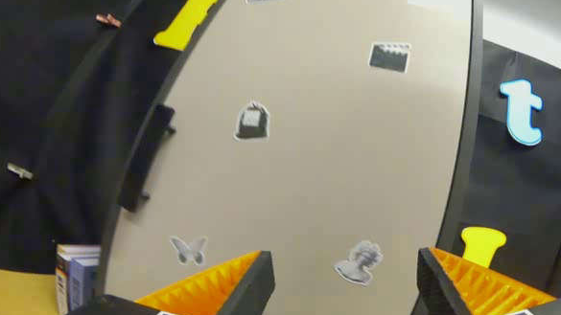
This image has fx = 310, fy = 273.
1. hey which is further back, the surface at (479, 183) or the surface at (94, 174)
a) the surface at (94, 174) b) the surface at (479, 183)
a)
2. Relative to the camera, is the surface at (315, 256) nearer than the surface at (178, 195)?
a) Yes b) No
a)
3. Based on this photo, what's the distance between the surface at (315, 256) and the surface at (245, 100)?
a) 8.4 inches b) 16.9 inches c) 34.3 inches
a)
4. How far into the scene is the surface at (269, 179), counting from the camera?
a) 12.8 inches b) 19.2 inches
a)
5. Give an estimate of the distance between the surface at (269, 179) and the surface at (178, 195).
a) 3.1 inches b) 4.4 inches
b)
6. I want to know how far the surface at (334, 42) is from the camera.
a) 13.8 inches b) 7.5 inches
a)
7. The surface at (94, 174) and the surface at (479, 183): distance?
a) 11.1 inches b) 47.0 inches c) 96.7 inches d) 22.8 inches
b)
